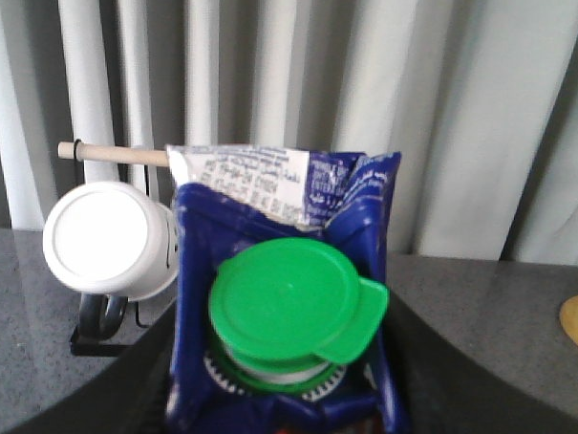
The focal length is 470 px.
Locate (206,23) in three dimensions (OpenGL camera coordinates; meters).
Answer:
(-0.079, 0.186, -0.447)

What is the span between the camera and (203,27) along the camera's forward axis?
449 mm

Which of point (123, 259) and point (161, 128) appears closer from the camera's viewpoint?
point (123, 259)

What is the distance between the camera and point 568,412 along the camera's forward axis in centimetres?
41.4

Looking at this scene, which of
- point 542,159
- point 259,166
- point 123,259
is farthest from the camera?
point 542,159

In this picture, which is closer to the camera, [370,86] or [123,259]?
[123,259]

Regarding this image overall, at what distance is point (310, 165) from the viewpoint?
0.10 m

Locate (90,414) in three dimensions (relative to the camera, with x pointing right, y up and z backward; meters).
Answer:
(-0.028, -0.028, -0.068)

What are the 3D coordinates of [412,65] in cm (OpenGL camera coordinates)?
(13.1, 16.1, -49.1)

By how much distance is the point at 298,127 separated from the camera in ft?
1.72

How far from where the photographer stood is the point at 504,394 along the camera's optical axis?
0.07 m

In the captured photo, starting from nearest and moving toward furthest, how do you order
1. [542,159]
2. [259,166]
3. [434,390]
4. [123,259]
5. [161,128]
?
[434,390] < [259,166] < [123,259] < [161,128] < [542,159]

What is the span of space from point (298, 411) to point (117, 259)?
27.5cm

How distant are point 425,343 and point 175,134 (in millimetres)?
479

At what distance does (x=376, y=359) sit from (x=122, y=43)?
1.468 feet

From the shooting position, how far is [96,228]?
0.34 meters

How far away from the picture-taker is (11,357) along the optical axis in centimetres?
41.3

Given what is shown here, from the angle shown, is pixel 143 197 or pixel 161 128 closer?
pixel 143 197

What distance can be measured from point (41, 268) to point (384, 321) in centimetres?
52.0

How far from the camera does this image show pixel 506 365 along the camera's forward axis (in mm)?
459

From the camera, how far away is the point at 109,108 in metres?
0.49

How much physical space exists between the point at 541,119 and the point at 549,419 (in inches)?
21.64

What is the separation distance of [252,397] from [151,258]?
25.8cm
